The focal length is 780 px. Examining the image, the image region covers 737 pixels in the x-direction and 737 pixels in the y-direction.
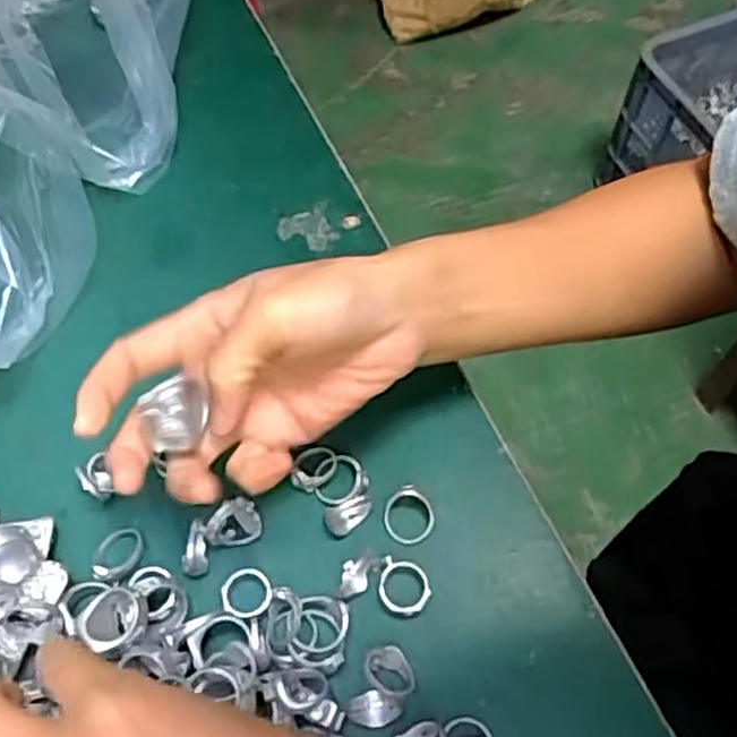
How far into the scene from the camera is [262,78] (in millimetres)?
503

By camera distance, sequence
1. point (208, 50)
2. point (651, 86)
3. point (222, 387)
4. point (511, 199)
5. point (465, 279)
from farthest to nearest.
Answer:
point (511, 199) → point (651, 86) → point (208, 50) → point (465, 279) → point (222, 387)

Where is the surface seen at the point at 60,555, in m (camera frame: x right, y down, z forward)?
(-0.141, 0.085, 0.359)

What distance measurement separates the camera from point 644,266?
0.367m

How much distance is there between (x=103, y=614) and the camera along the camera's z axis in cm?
32.5

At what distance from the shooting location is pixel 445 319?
32.6 cm

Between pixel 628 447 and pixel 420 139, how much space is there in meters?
0.714

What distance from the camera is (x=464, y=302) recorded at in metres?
0.330

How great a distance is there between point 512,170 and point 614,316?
116.6 cm

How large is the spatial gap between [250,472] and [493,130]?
4.387ft

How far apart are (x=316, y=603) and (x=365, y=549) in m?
0.032

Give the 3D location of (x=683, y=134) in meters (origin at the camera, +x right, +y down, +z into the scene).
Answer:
(0.523, -0.390, 1.298)

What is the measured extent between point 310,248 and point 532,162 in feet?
3.756

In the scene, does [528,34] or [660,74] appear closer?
[660,74]

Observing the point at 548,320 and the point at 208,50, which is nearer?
the point at 548,320

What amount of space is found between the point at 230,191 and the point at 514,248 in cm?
19.0

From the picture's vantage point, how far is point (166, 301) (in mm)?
432

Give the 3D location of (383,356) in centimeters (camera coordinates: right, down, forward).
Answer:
(0.6, -0.5, 31.2)

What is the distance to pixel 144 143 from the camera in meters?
0.451

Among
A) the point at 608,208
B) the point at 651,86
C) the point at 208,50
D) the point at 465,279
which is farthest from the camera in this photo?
the point at 651,86

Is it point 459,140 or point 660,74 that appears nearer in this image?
point 660,74

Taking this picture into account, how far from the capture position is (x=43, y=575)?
327 mm

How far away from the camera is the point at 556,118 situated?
150.4 centimetres
